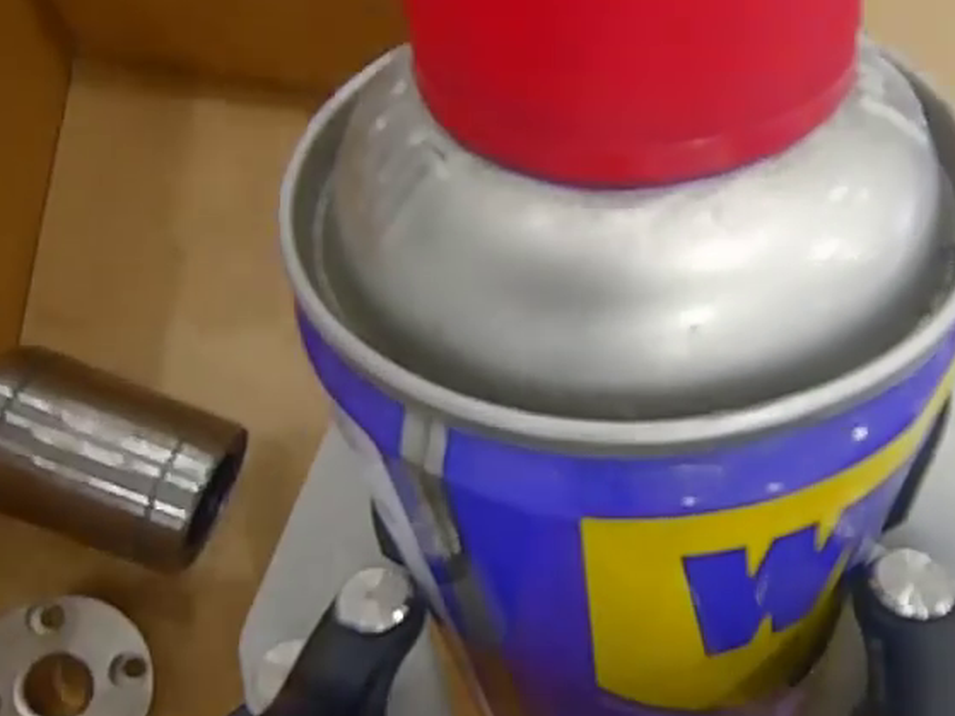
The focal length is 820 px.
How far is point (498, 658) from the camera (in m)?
0.095
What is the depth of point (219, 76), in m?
0.306
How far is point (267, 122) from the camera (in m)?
0.313
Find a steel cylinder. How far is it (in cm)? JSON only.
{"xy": [89, 458], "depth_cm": 23.2}
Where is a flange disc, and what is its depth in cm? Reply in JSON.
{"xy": [52, 684], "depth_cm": 25.8}
